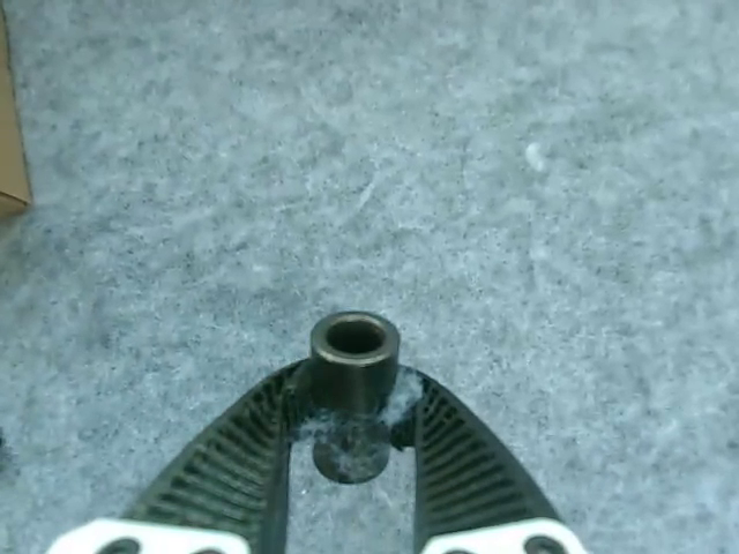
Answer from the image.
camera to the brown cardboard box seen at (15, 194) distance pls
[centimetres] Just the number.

18.3

